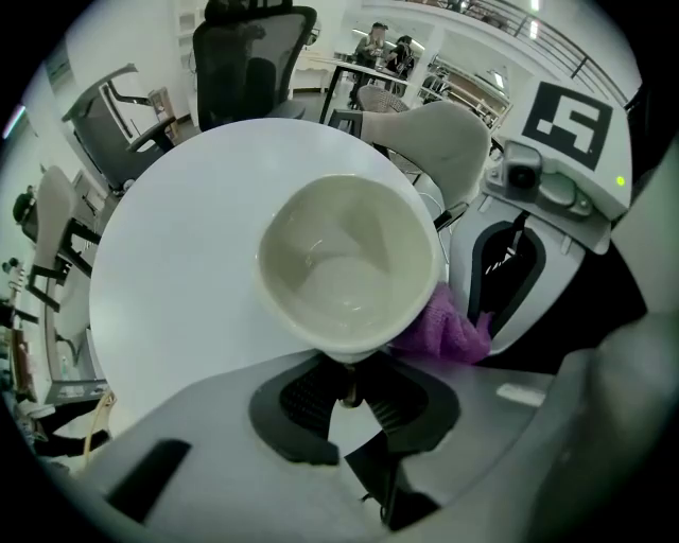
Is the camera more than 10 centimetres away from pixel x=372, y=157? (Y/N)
Y.
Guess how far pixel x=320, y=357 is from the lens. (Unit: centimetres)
About 8.0 centimetres.
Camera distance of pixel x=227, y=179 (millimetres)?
About 173 millimetres.
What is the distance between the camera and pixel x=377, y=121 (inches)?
Close to 18.8 inches.
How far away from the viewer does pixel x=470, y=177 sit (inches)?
Around 15.6 inches.
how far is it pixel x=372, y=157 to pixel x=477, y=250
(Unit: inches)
Looks like 9.4 inches.
